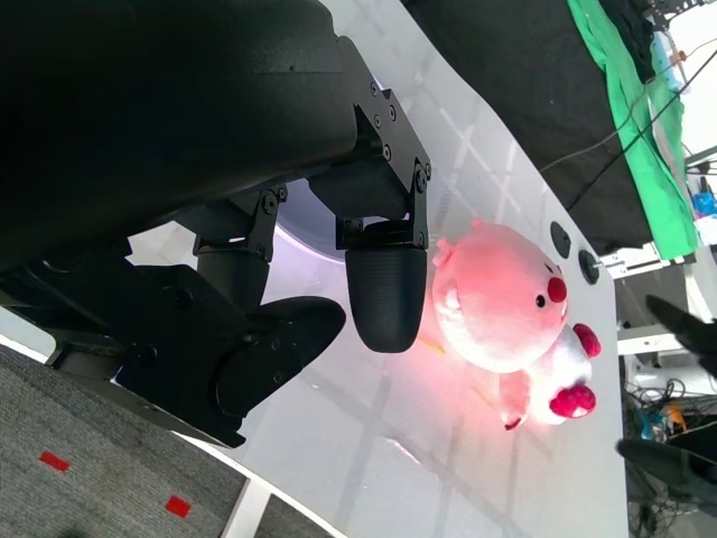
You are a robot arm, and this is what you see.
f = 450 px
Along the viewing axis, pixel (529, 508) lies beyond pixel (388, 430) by 9.3 centimeters.
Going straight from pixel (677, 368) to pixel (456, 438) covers 208.8 centimeters.
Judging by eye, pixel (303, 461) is 27.0 centimeters from the camera.
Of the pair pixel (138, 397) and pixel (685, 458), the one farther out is pixel (685, 458).
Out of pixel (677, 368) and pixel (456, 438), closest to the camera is pixel (456, 438).
